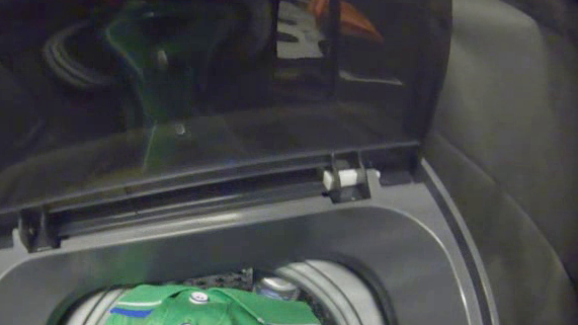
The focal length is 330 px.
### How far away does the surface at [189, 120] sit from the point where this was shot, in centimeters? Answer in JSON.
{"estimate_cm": 17.5}

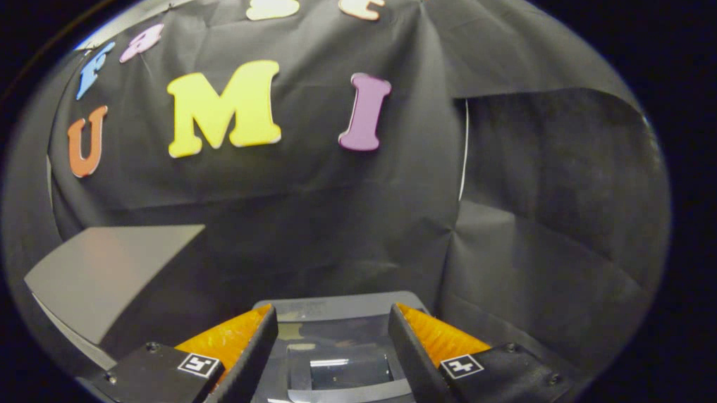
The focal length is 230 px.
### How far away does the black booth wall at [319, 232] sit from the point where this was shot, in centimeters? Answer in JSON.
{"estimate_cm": 76.4}

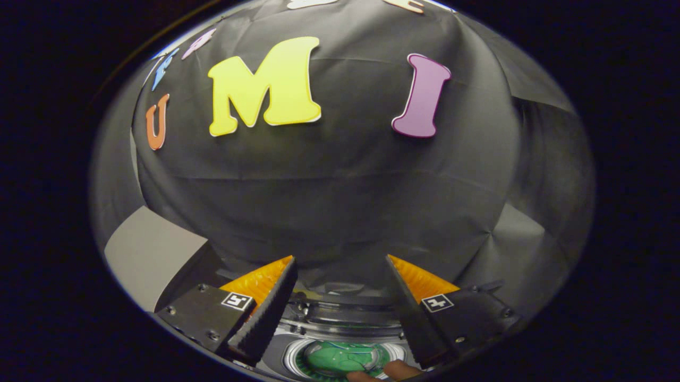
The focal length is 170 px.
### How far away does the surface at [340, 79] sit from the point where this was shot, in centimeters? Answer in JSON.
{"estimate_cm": 31.9}

